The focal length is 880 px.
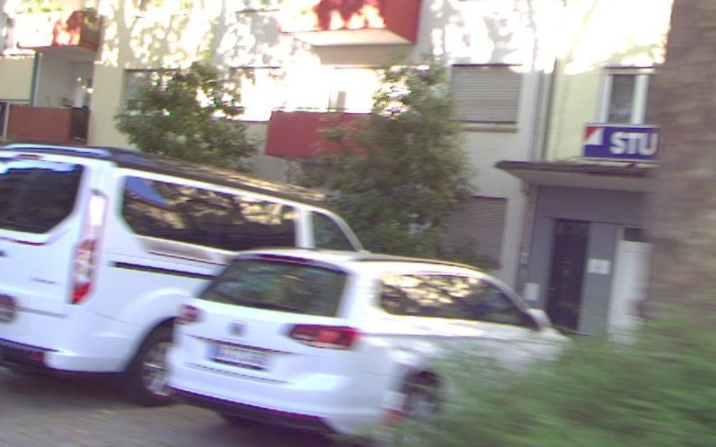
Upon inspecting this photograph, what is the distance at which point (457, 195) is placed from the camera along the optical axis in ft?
57.2

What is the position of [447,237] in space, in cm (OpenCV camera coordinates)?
(201, 31, 1947)

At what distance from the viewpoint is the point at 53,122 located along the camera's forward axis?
89.4ft

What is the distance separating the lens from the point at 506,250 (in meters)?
18.4

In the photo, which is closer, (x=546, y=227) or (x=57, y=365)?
(x=57, y=365)

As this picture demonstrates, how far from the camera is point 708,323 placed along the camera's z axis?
514 cm

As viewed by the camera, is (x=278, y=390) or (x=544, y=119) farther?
(x=544, y=119)

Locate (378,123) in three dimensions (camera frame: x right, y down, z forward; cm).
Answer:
(43, -182, 1689)

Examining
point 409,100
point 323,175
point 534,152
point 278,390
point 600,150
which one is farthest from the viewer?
point 323,175

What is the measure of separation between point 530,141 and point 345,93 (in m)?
5.36

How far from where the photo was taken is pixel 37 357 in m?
7.18

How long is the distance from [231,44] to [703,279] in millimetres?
20203

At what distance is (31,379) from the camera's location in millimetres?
8310

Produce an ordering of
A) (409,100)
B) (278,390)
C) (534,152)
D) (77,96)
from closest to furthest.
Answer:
(278,390) < (409,100) < (534,152) < (77,96)

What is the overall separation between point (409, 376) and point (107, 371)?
3194mm

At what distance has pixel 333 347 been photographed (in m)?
5.77

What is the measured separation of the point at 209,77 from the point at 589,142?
9.68m

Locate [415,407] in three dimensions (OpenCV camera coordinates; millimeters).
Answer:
(429, 1293, 6339)

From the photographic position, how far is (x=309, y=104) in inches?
874

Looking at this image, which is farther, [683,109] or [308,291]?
[308,291]

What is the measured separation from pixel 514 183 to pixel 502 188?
0.30 metres

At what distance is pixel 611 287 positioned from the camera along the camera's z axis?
1676 cm

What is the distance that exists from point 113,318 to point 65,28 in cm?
2200
